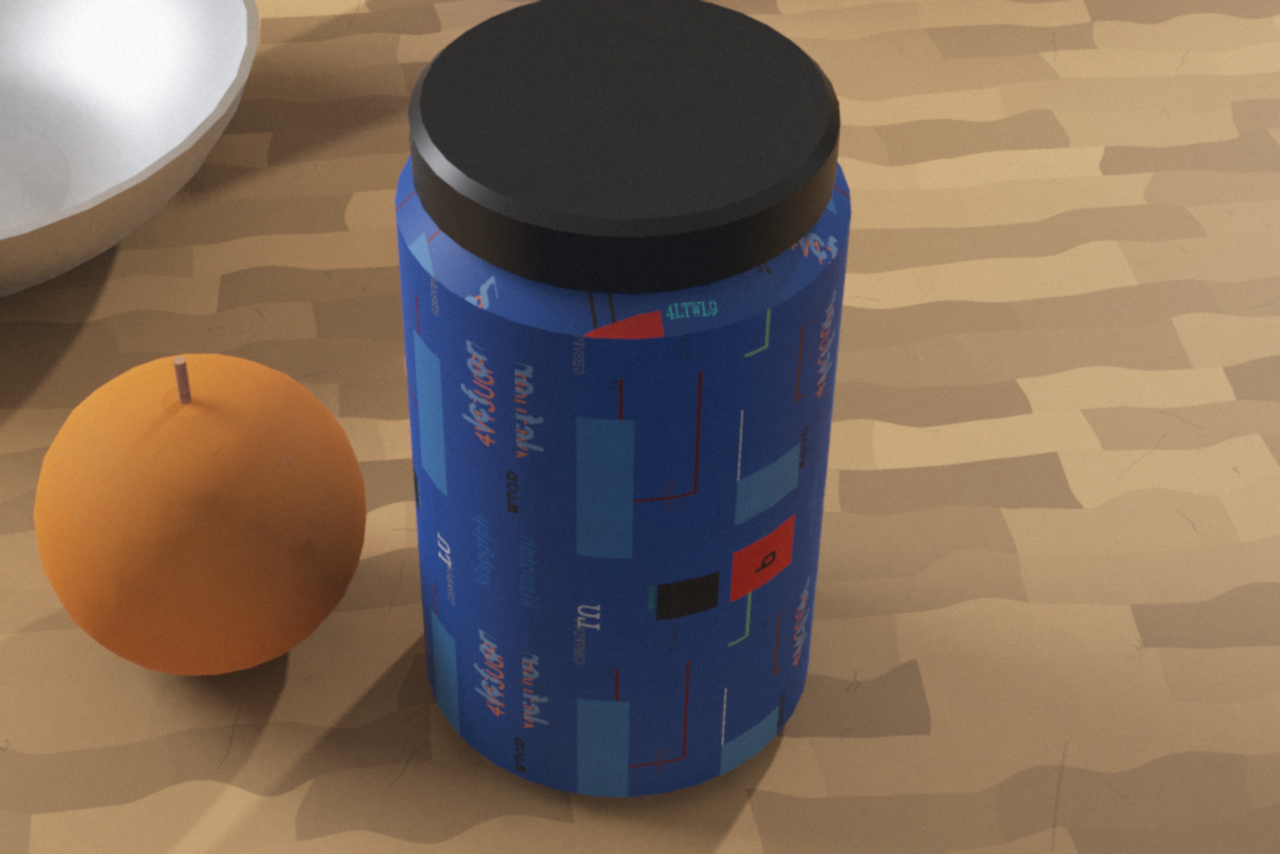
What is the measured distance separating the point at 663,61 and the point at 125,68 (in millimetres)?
269

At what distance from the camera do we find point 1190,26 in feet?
2.204

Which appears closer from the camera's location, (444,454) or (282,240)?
(444,454)

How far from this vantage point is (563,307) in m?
0.370

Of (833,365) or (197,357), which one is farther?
(197,357)

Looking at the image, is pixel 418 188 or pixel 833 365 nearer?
pixel 418 188

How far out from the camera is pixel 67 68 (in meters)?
0.627

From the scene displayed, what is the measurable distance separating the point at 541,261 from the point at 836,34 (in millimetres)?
320

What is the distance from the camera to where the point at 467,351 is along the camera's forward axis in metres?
0.384

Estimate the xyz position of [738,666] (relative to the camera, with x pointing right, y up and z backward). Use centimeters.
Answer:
(1.8, -4.5, -43.1)

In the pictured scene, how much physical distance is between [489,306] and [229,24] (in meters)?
0.247

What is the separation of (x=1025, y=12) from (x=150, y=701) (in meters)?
0.346

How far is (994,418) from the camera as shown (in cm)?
54.0

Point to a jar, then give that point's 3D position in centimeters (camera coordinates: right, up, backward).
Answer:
(620, 383), at (-0.3, 0.7, -37.6)

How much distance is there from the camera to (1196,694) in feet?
1.560

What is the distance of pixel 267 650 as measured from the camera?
45.5 cm

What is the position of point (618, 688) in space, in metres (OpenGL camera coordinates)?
(-0.004, -0.048, -0.424)

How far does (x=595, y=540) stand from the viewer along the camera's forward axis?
0.399m
